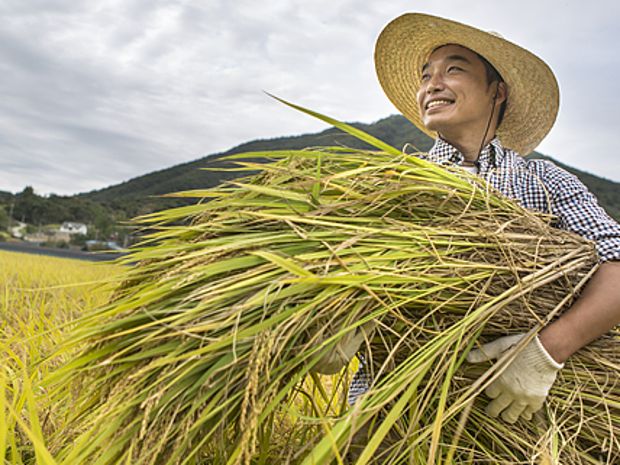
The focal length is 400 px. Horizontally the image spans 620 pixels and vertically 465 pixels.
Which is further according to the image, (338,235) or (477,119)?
(477,119)

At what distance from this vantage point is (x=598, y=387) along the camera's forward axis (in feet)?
3.88

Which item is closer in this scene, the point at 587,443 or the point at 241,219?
the point at 241,219

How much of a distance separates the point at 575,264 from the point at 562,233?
0.12 m

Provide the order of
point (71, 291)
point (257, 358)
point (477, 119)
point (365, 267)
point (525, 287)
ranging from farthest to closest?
point (71, 291), point (477, 119), point (525, 287), point (365, 267), point (257, 358)

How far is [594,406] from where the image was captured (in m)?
1.20

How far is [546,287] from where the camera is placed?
121 cm

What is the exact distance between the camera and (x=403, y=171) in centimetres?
106

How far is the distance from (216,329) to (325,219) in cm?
37

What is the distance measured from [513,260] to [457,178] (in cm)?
26

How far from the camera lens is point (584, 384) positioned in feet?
3.99

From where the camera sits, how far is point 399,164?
1.07 m

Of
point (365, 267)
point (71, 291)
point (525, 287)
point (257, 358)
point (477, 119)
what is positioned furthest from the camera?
point (71, 291)

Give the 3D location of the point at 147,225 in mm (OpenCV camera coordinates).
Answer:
(-443, -20, 1036)

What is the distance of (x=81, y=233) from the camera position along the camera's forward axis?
2600 inches

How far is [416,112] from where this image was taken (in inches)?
105

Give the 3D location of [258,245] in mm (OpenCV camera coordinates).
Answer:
(-124, 30, 930)

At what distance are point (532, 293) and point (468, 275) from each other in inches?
10.1

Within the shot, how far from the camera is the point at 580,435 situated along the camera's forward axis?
118 centimetres

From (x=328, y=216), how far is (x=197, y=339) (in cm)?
42

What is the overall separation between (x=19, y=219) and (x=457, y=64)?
276 ft

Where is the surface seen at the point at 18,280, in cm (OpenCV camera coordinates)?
(-296, 49, 378)

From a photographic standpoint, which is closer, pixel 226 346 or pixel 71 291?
pixel 226 346
